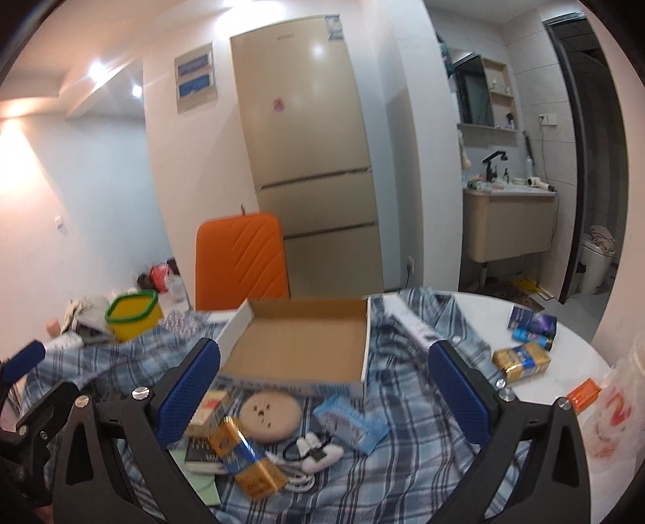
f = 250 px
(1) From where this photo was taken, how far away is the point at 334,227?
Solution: ~110.6 centimeters
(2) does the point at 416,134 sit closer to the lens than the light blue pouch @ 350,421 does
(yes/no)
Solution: no
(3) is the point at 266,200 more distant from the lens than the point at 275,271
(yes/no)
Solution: yes
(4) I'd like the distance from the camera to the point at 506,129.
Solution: ~123.0 centimeters
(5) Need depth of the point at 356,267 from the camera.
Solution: ~118.8 centimeters
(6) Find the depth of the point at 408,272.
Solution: ~157.7 centimeters
